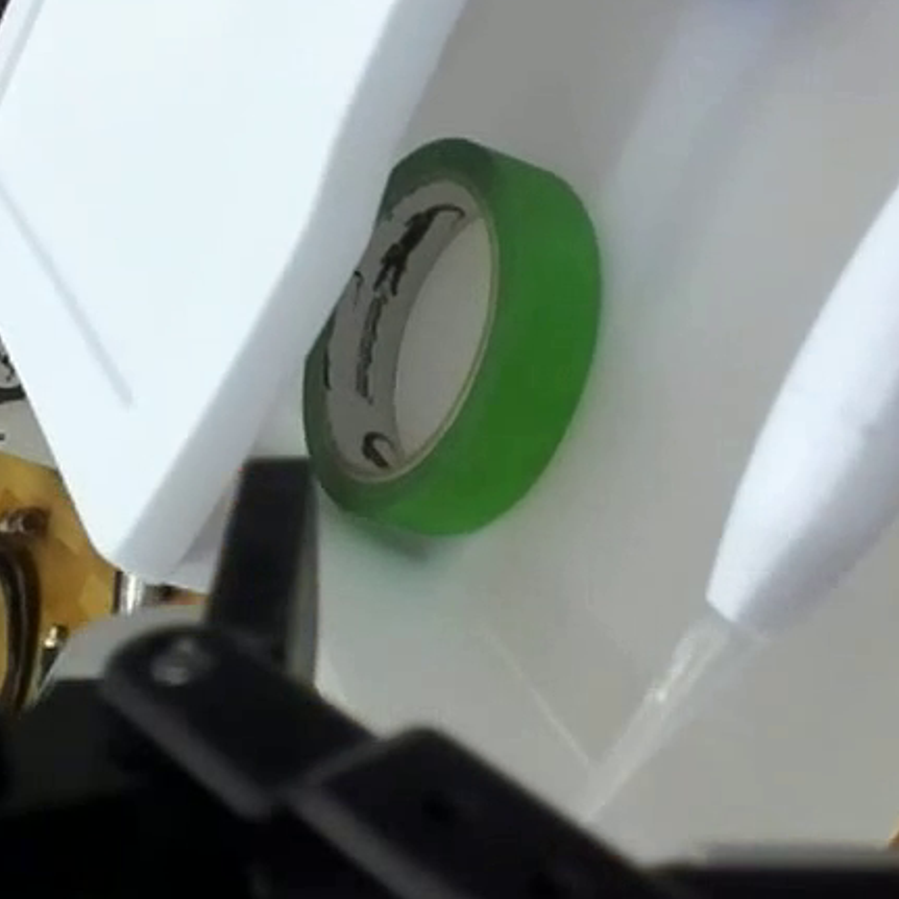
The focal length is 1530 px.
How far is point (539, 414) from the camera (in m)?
0.383
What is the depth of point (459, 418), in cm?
38.0
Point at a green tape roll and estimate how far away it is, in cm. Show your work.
Pixel: (430, 484)
Edge pixels: (378, 522), (540, 169)
Apparent size = sqrt((540 - 378)**2 + (522 - 169)**2) = 388 px
True size ~ 10.0 cm
Depth = focal length * true size / apparent size = 1530 * 10.0 / 388 = 39.4 cm
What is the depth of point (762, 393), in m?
0.336
